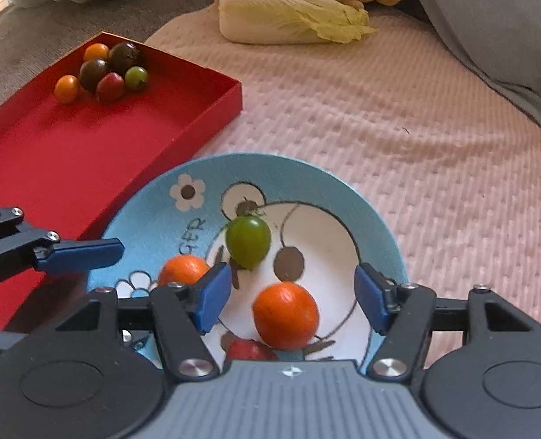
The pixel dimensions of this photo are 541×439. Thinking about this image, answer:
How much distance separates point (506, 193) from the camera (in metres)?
0.25

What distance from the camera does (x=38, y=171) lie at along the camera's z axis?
262 mm

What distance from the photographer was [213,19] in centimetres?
38.6

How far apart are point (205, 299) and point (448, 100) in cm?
34.5

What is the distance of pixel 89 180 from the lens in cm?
25.7

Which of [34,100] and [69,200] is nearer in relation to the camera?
[69,200]

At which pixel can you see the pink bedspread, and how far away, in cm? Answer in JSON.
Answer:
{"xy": [448, 146], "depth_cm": 27.1}

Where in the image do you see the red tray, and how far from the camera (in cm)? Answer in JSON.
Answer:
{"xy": [74, 163], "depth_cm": 26.6}

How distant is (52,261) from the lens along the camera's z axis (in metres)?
0.14

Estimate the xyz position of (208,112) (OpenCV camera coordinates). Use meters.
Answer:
(-0.051, -0.086, 0.254)

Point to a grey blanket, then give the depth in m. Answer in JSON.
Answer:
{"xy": [535, 5], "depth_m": 0.259}

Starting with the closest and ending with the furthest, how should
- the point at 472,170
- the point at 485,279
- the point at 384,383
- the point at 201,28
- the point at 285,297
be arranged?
the point at 384,383 < the point at 285,297 < the point at 485,279 < the point at 472,170 < the point at 201,28

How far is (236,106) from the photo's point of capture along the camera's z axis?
28.6 centimetres

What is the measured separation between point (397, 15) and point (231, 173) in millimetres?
400

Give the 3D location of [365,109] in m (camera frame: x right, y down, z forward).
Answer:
(0.094, -0.109, 0.302)

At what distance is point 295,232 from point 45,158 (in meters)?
0.26

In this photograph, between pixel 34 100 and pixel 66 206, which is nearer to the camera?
pixel 66 206

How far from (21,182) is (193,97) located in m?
0.20

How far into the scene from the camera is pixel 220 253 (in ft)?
0.76

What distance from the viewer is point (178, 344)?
0.07 meters
